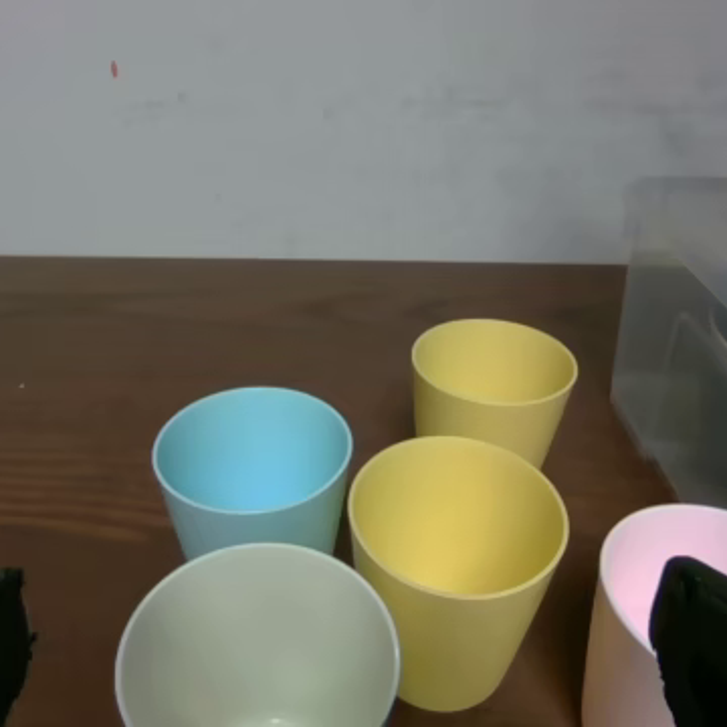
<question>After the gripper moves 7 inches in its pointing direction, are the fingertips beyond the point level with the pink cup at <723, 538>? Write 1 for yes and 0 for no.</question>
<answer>1</answer>
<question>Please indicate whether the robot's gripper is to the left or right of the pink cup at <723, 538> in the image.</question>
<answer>left</answer>
